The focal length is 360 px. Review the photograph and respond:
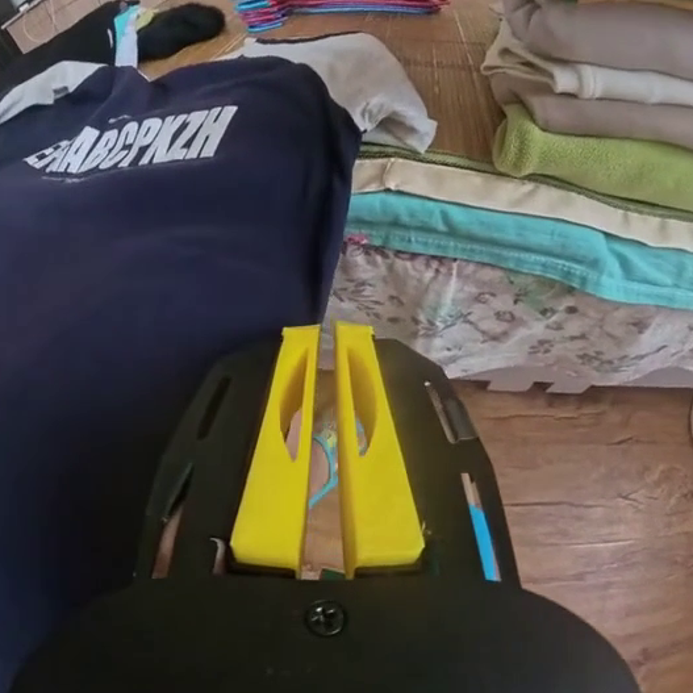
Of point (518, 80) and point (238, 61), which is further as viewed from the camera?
point (238, 61)

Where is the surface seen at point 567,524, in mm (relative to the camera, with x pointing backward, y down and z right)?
(-639, 372, 464)

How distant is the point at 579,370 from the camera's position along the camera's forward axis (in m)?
0.445

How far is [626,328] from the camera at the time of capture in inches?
13.19

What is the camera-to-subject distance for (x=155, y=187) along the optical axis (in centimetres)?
24.8

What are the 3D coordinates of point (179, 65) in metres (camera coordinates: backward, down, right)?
(-0.447, -0.456, -0.267)

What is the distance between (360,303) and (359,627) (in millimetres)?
362

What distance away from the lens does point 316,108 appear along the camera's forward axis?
0.880ft

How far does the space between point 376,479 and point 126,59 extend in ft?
2.553

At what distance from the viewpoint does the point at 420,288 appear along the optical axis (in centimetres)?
34.1

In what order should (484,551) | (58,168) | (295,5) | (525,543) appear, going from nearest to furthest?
(484,551), (58,168), (295,5), (525,543)

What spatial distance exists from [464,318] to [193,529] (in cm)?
35.5

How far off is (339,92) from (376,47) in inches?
4.59

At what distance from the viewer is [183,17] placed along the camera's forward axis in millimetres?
448

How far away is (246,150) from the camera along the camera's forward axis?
0.255m

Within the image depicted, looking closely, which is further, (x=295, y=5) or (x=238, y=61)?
(x=295, y=5)

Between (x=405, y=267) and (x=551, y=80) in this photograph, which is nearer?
(x=551, y=80)

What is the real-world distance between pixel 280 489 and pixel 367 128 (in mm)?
264

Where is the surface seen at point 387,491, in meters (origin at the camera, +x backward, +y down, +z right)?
(-0.071, 0.029, 0.008)

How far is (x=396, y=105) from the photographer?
23.8 centimetres

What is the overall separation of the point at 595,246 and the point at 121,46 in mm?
794

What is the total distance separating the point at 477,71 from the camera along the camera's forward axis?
331mm

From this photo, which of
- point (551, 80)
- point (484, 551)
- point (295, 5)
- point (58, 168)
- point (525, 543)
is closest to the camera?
point (484, 551)
